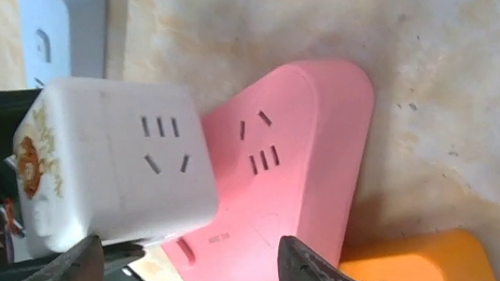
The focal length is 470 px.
Looking down the gripper's axis, how far ahead of the tips is the pink power strip located at [286, 134]? Reply in plain English.
Approx. 3.6 cm.

distance from fingertips to the white cube adapter located at [117, 184]? Reply in plain English.
Estimated at 3.0 cm.

Tell me the sideways offset of the pink power strip located at [286, 134] relative to the end effector. Reply in plain English.
Looks like 3.2 cm to the right.

